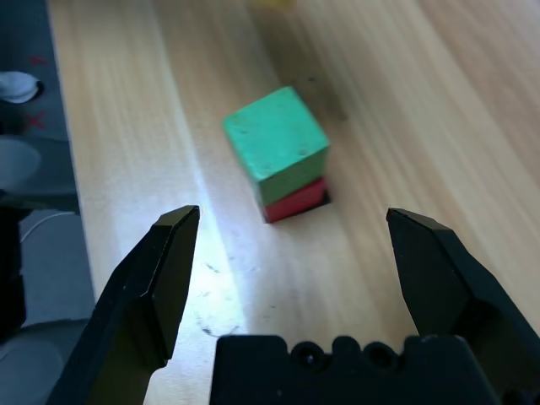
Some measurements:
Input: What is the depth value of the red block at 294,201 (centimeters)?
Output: 21.3 cm
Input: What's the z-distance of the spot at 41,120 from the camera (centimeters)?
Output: 117.8 cm
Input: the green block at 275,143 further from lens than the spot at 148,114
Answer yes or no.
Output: no
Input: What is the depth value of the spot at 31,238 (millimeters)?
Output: 1097 mm
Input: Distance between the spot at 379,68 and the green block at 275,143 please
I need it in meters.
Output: 0.158 m
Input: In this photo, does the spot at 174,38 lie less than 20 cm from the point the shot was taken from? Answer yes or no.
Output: no
